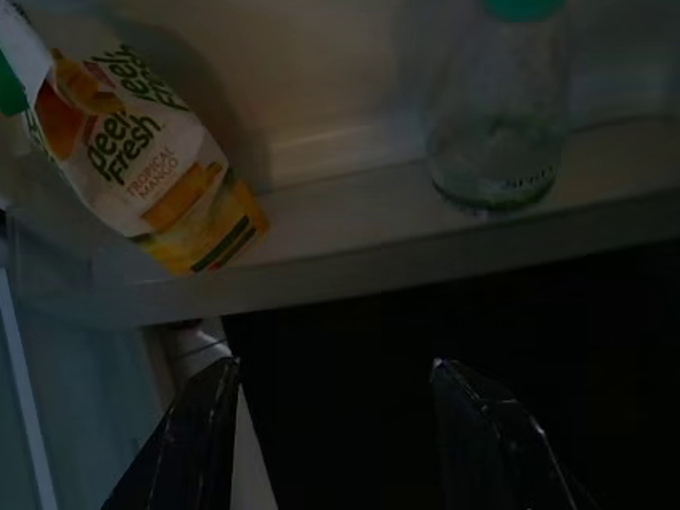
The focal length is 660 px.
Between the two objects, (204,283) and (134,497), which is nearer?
(134,497)

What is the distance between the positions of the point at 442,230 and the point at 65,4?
0.186 metres

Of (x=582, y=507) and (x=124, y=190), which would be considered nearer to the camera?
(x=582, y=507)

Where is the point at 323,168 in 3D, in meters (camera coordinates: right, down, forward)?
(-0.009, -0.046, 0.355)

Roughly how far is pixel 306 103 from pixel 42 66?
154mm

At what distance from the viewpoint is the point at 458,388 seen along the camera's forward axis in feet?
0.315

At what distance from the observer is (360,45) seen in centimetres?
30.5

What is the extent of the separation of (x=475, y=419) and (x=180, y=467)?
4.0 centimetres

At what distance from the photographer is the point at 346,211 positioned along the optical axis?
1.124ft

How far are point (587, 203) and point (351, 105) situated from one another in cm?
12.3

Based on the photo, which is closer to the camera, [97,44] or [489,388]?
[489,388]

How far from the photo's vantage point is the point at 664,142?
32.1cm

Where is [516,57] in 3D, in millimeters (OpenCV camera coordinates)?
(60, -68, 237)

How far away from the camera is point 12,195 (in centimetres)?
30.3

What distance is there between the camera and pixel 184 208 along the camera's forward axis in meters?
0.276

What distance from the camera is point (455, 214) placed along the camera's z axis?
13.45 inches

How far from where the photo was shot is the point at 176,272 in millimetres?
312
